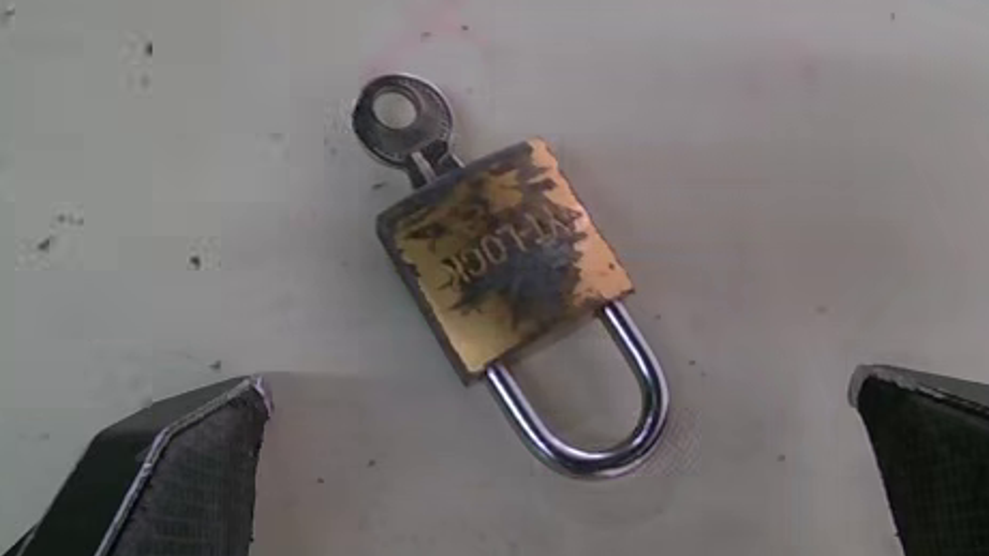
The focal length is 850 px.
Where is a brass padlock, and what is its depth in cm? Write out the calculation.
Location: (498, 250)
Edges: (398, 75), (628, 470)
Size in the image = sqrt((628 - 398)^2 + (470 - 75)^2) = 457 px
Actual size ≈ 5.9 cm
Depth = focal length * actual size / size in the image = 850 * 5.9 / 457 = 11.0 cm
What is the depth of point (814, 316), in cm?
11.2
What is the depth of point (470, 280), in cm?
10.0
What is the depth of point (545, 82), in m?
0.12
